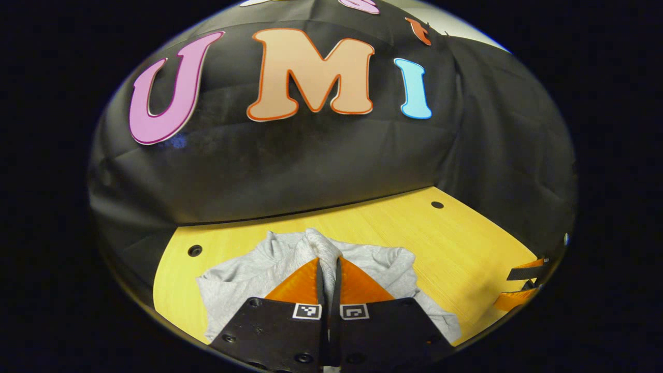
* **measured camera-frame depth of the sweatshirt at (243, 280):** 265 mm
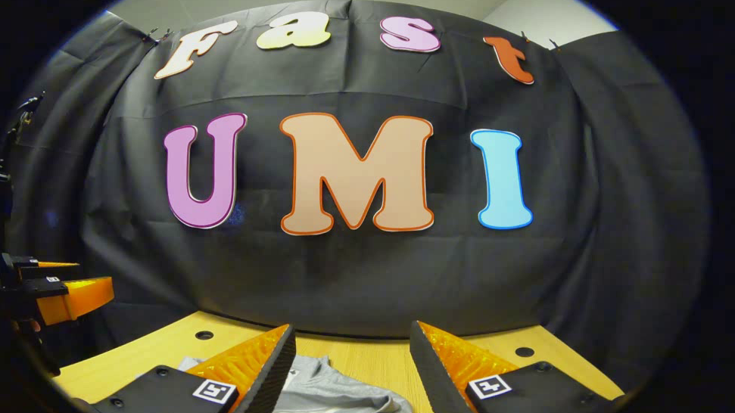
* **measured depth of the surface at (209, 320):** 559 mm
